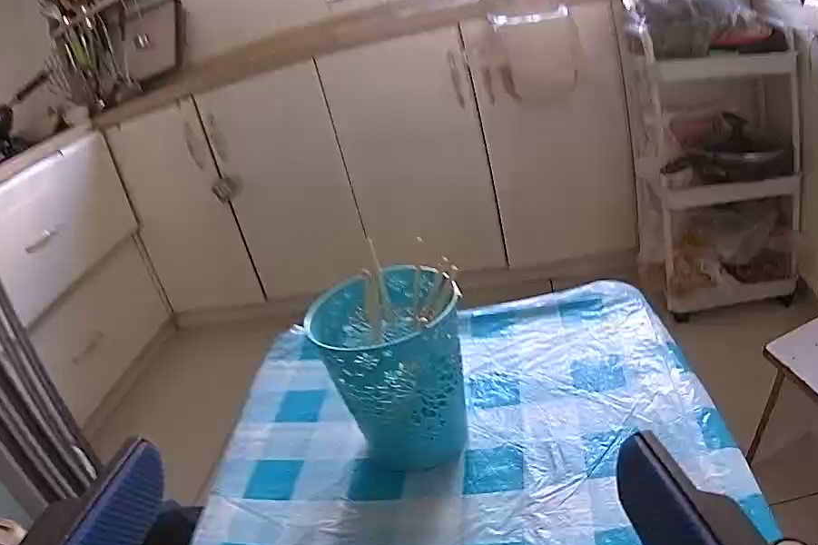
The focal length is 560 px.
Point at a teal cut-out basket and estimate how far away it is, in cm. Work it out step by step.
Pixel: (403, 392)
Endpoints: (328, 372), (462, 365)
Span in pixels = √((462 − 328)² + (372 − 365)²) = 134 px
Actual span ≈ 11.4 cm
Depth = focal length × actual span ÷ span in pixels = 560 × 11.4 ÷ 134 = 47.6 cm
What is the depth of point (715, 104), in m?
1.123
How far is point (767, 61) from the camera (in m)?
0.877
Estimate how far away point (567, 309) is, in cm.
66.4
